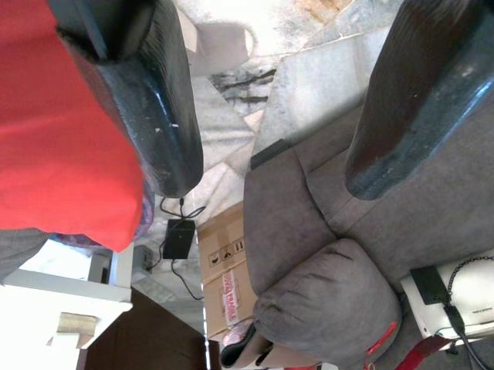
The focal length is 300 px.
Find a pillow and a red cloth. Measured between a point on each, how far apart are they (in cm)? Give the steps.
Pillow: pixel (333, 310), depth ≈ 61.1 cm
Red cloth: pixel (71, 176), depth ≈ 29.7 cm
Offset in the image plane ≈ 43.3 cm
Depth offset = 61.1 − 29.7 = 31.4 cm
Distance = √(offset in the image plane² + depth offset²) = √(43.3² + 31.4²) = 53.5 cm
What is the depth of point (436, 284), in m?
0.775
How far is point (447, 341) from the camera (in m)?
0.743
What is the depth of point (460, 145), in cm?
59.6
